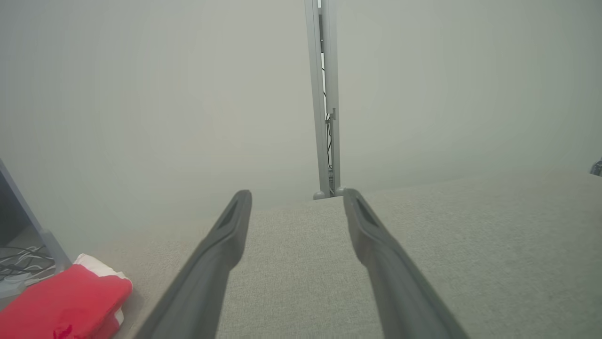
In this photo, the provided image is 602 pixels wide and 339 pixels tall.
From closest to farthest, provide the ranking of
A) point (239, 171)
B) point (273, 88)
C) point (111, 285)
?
point (111, 285) → point (273, 88) → point (239, 171)

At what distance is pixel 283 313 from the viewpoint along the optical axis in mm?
244

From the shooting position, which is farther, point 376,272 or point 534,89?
point 534,89

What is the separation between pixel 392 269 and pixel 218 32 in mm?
682

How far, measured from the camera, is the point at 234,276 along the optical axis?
29.9cm

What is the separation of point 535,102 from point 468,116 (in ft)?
0.737

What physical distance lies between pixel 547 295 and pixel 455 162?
0.636 metres

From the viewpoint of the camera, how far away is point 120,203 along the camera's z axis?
2.441ft

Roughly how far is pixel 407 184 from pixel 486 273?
0.569 m

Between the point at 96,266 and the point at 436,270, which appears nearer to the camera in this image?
the point at 436,270

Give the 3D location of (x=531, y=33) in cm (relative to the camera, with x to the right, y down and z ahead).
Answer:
(65.7, -41.8, 60.9)

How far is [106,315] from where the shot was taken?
228mm

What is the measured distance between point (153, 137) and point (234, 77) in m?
0.296

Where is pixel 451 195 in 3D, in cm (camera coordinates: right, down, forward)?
(28.4, 2.8, 42.8)

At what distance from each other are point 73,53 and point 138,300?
670mm

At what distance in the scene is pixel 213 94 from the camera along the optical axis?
0.629 metres

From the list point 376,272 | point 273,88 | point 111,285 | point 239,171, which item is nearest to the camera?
point 376,272

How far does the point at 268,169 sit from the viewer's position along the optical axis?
732 mm

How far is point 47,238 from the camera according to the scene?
0.769 m

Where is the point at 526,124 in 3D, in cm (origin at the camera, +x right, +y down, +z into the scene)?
(73.7, -18.3, 72.0)

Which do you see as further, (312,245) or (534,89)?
(534,89)

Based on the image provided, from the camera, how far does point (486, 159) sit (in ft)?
2.519

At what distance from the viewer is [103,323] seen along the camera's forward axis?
0.225 metres
